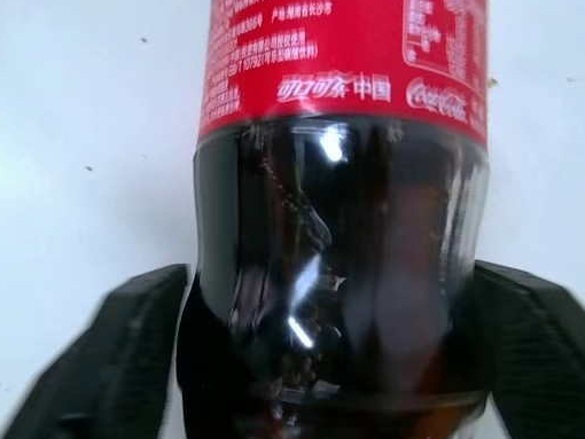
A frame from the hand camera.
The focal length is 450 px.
The actual distance between point [215, 142] and point [161, 391] is close to 4.6 cm.
The range from the camera to point [310, 214] is 7.4 cm.
Measured from the camera, point [164, 381] is 8.1 cm away.
In this image, the depth of point [388, 81] is roughly 7.4 cm.
The distance from the camera to point [161, 391] is 8.0 cm.
